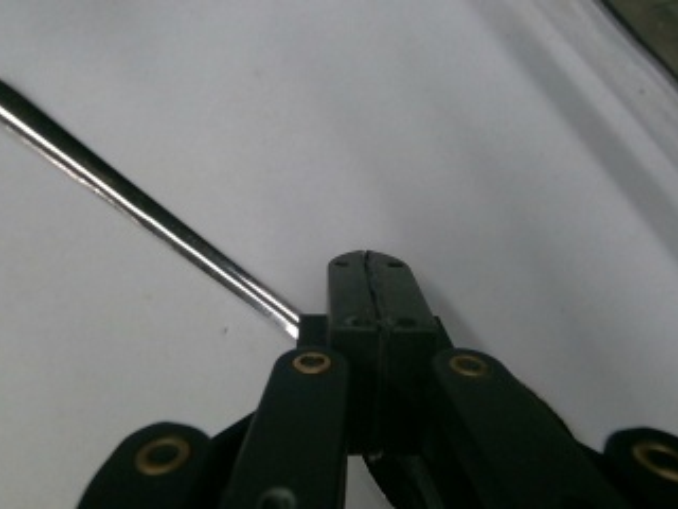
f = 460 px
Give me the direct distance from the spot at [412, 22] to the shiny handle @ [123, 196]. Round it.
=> 4 inches
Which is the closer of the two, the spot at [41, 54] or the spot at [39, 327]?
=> the spot at [39, 327]
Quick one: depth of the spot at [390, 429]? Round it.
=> 3 inches
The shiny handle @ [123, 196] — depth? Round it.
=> 5 inches
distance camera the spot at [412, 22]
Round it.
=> 5 inches
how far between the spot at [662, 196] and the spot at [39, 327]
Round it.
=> 6 inches
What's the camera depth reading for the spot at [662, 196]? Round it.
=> 5 inches
